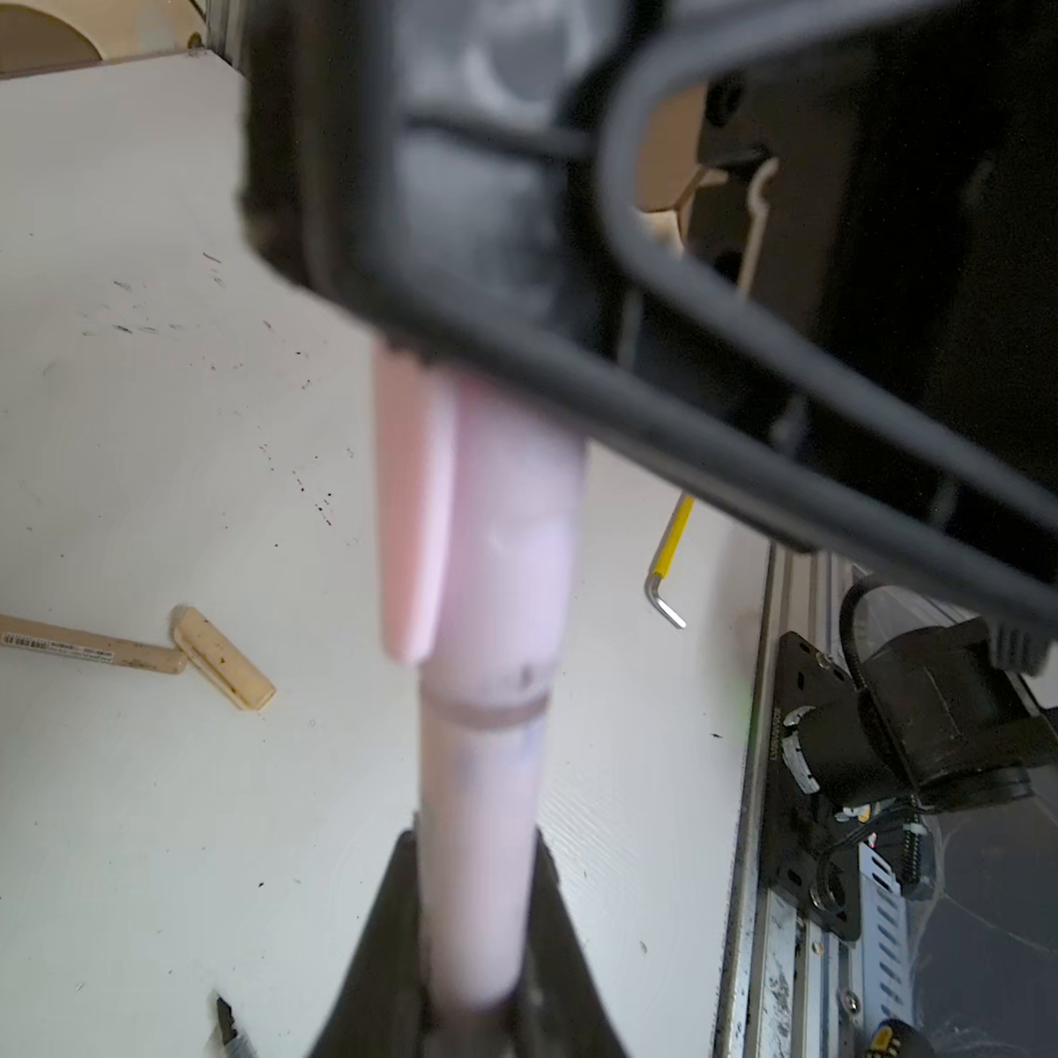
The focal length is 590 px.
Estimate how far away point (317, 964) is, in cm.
24.6
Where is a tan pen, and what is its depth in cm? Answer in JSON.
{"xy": [38, 637], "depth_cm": 25.5}
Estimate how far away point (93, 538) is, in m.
0.29
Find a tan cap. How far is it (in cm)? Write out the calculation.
Position in the image: (225, 658)
Opposite edges: (172, 613), (265, 705)
Size in pixels = sqrt((265 - 172)^2 + (705 - 613)^2) = 131 px
True size: about 6.1 cm
Depth = focal length * true size / size in pixels = 590 * 6.1 / 131 = 27.5 cm
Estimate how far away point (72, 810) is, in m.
0.24
